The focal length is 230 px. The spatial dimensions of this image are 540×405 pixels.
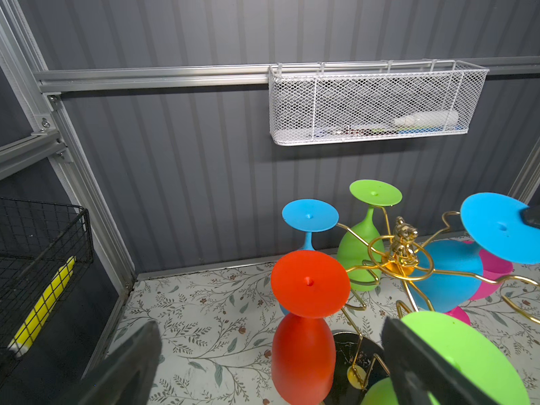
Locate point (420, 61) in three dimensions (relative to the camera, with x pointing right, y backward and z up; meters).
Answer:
(0.316, -0.474, 0.277)

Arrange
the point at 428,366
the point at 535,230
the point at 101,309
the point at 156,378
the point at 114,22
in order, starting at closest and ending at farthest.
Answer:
the point at 428,366, the point at 535,230, the point at 114,22, the point at 156,378, the point at 101,309

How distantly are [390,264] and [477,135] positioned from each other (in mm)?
590

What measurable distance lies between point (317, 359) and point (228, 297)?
14.41 inches

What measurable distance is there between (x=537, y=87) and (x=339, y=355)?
0.770 metres

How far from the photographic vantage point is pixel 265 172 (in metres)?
0.575

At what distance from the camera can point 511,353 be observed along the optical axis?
0.437 metres

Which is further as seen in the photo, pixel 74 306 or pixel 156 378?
pixel 74 306

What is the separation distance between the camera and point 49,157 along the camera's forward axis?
17.62 inches

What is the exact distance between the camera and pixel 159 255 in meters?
0.655

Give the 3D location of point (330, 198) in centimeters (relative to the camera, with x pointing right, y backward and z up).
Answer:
(17.2, -64.1, 0.9)

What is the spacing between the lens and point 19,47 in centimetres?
38.4

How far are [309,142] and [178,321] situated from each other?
46.9cm

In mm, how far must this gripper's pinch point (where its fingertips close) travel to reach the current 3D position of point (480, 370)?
166

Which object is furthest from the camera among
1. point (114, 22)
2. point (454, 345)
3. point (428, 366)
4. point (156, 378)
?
point (156, 378)

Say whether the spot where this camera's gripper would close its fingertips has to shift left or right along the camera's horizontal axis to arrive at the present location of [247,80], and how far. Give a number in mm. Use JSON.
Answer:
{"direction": "left", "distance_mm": 44}

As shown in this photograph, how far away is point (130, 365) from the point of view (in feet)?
0.244

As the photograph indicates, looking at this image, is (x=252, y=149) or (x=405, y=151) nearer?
(x=252, y=149)

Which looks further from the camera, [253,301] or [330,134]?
[253,301]

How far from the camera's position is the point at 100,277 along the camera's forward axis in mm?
569

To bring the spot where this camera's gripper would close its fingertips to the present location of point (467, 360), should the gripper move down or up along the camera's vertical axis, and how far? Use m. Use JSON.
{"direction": "down", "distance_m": 0.054}

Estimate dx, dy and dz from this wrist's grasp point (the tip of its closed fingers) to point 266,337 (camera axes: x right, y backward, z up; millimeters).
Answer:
(-8, -391, -219)

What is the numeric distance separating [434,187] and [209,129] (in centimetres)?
65.0

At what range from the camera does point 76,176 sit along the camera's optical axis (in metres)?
0.489

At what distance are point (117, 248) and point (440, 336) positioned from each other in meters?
0.687

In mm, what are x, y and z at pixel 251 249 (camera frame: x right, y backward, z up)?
(-56, -690, -133)

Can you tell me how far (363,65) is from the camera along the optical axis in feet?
1.530
